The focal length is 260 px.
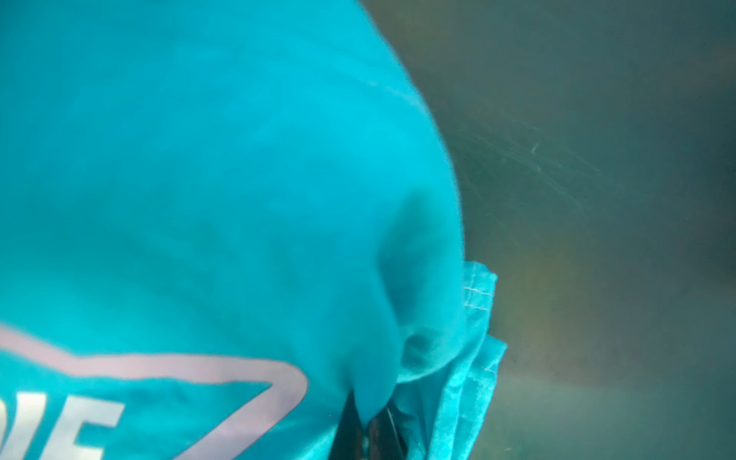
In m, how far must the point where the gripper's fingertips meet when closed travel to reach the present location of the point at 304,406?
0.048

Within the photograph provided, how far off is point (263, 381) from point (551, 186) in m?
0.170

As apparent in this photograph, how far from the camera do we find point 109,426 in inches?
4.43

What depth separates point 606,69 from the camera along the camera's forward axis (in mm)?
126

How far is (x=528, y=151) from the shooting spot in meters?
0.128

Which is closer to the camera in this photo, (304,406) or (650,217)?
(304,406)

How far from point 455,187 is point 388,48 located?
0.063 metres

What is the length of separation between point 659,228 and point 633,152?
0.049m

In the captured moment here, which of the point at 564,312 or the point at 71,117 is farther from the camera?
the point at 564,312

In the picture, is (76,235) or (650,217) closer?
(76,235)

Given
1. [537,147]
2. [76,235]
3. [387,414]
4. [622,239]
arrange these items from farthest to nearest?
[622,239]
[537,147]
[76,235]
[387,414]

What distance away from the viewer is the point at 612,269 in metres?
0.152

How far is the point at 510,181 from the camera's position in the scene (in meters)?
0.129

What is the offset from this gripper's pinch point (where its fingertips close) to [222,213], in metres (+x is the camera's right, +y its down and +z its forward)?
(-0.060, -0.059, 0.014)

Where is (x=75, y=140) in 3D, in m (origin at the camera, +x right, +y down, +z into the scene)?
(-0.110, -0.033, 0.097)

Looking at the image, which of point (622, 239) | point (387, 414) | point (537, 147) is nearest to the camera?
point (387, 414)

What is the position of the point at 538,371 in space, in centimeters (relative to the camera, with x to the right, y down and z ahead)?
(10.5, 7.8, 15.7)

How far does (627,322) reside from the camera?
0.162 metres

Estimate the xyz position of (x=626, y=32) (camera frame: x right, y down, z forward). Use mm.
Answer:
(126, -91, 124)

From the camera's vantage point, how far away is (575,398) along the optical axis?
167 millimetres

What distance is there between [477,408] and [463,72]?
143 mm

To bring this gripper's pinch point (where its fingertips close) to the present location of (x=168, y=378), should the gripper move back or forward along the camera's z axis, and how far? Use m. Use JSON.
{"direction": "forward", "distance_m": 0.021}

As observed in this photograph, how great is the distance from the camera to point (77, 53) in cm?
9.3

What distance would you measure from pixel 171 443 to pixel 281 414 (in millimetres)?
50

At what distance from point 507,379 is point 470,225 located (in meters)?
0.094

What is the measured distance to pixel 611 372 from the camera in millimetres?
168

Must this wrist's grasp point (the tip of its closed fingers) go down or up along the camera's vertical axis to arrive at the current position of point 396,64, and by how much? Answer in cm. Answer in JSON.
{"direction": "up", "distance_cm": 11.8}
